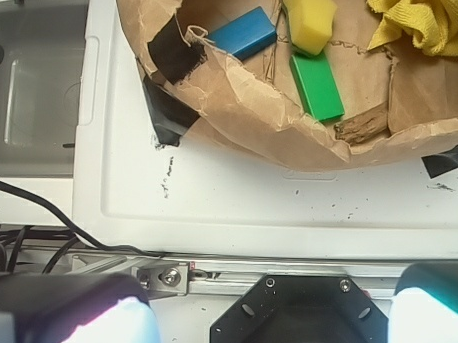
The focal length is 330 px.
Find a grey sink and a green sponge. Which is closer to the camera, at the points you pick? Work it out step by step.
Grey sink: pixel (16, 95), depth: about 32.6 cm
Green sponge: pixel (317, 86), depth: about 26.8 cm
Depths: 26.8 < 32.6
Answer: green sponge
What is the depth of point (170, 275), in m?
0.268
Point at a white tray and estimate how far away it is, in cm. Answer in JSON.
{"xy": [257, 205], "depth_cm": 27.7}
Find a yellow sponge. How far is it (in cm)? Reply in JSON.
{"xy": [311, 16], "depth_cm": 24.8}
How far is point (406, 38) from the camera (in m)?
0.281
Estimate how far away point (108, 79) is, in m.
0.287
